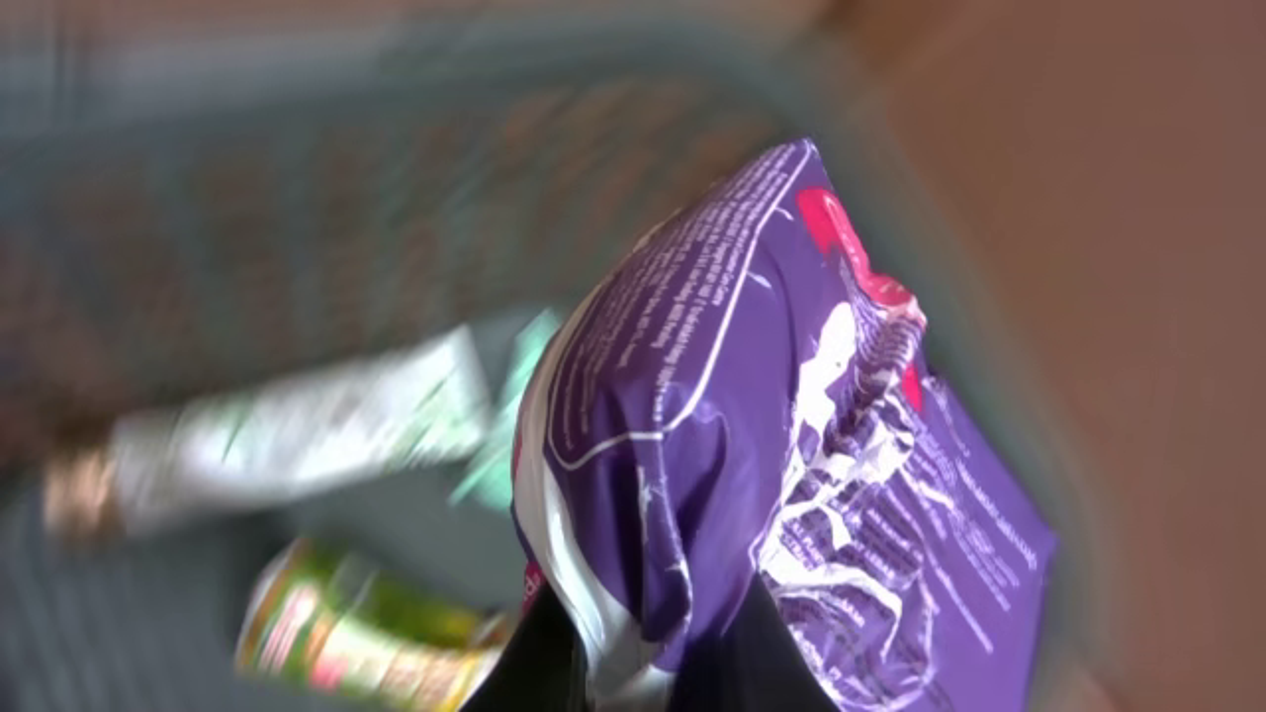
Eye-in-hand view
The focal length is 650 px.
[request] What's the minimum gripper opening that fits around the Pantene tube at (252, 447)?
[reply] 0.064 m
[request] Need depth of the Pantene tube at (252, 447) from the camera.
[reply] Maybe 0.324 m.
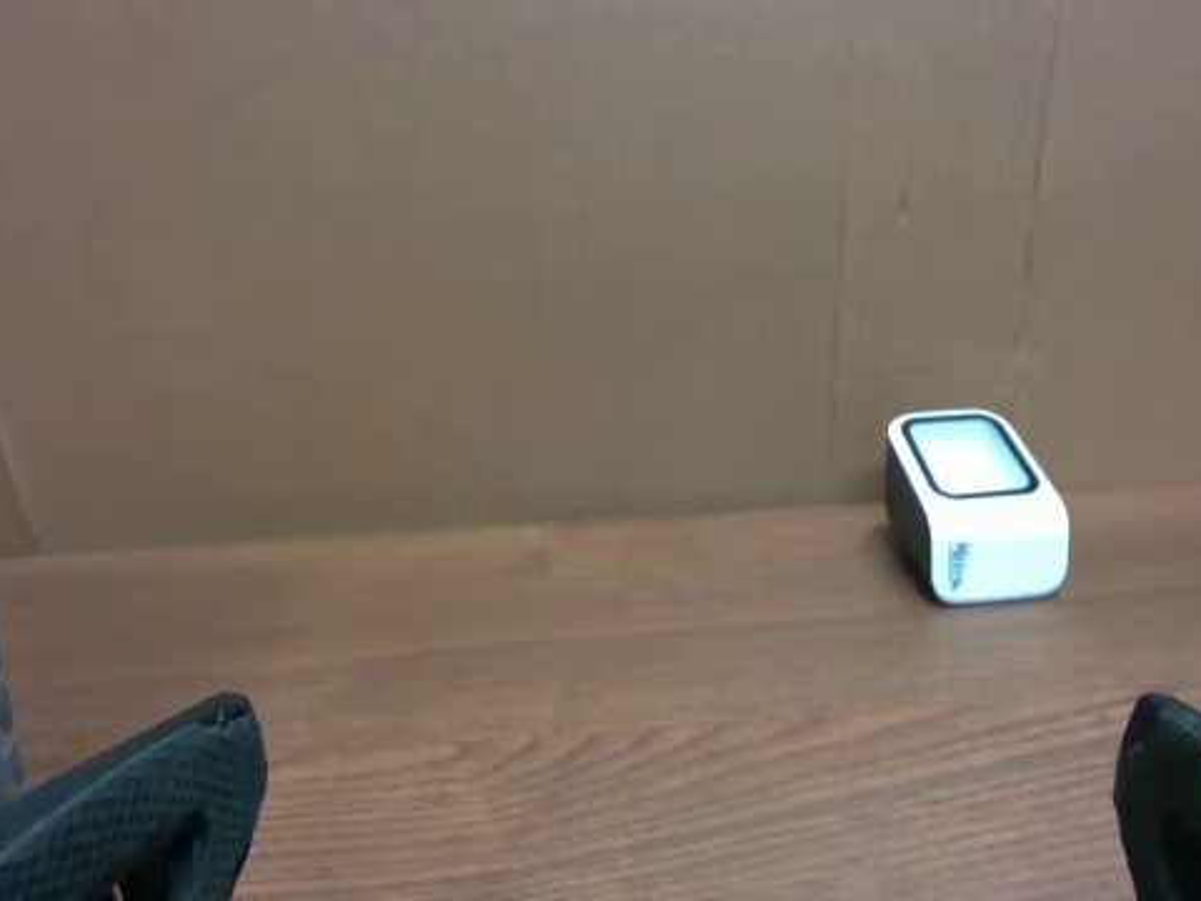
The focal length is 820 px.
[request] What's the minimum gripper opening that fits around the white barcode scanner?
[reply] 0.113 m
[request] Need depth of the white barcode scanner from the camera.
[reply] Maybe 0.498 m.
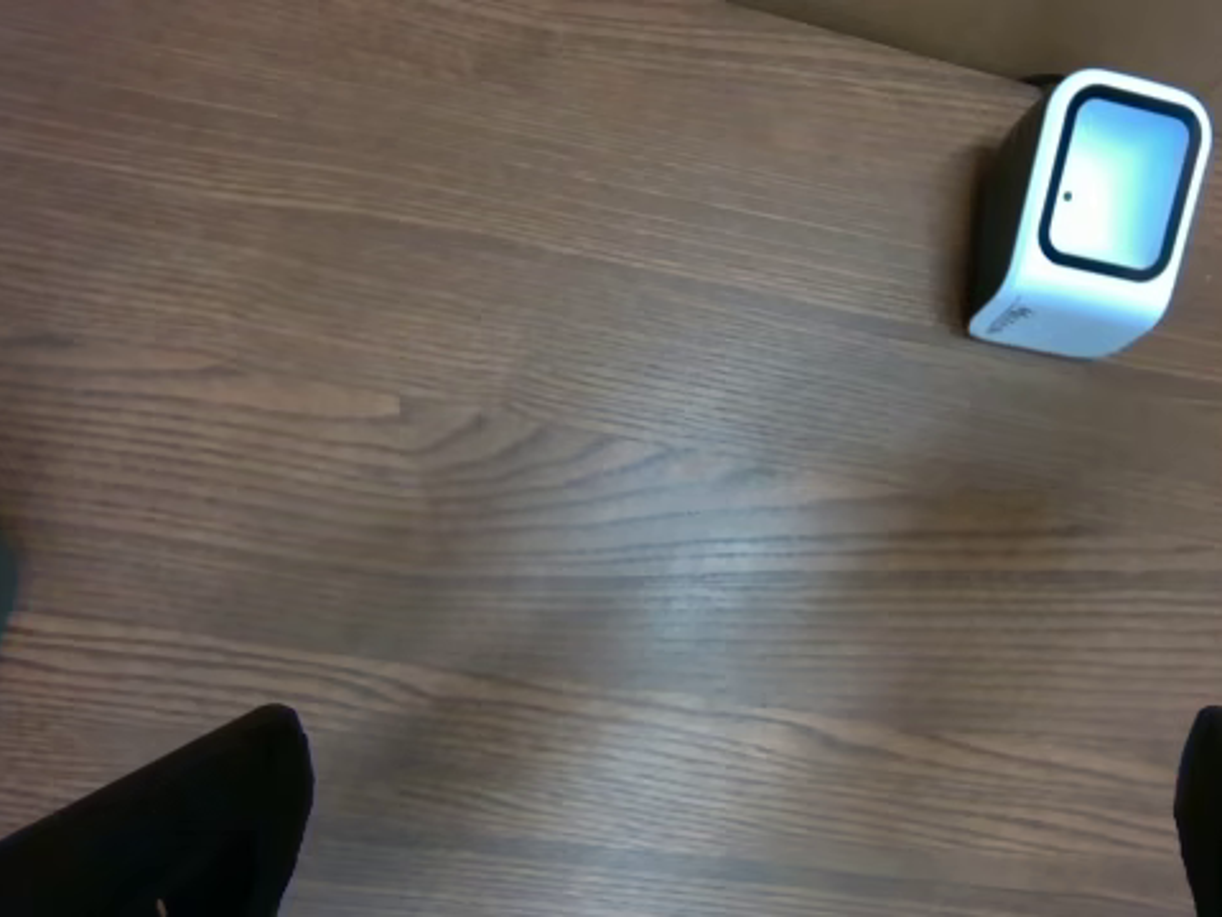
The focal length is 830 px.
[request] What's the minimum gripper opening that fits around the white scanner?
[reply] 0.109 m
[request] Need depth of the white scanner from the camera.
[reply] Maybe 0.396 m.
